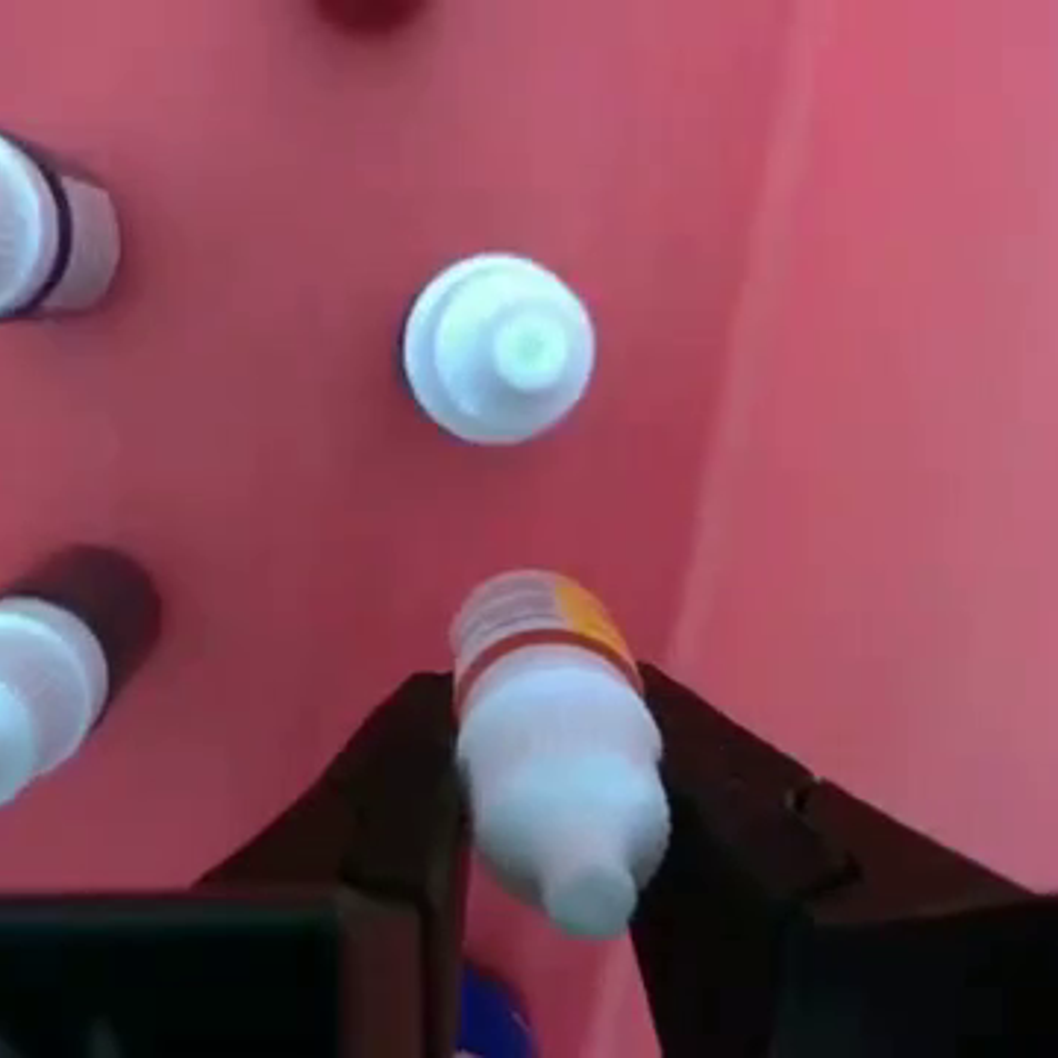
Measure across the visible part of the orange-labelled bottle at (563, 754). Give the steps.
Physical size ≈ 1.6 cm
Endpoints: (460, 768), (661, 742)
Apparent size = √((661 - 460)² + (768 - 742)²) = 203 px
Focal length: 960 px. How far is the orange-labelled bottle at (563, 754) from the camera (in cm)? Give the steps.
Depth = focal length × physical size / apparent size = 960 × 1.6 / 203 = 7.6 cm
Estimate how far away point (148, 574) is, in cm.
11.3
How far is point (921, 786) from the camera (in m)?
0.13
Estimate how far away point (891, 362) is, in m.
0.12
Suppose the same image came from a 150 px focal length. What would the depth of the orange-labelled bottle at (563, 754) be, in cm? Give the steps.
Depth = focal length × physical size / apparent size = 150 × 1.6 / 203 = 1.2 cm
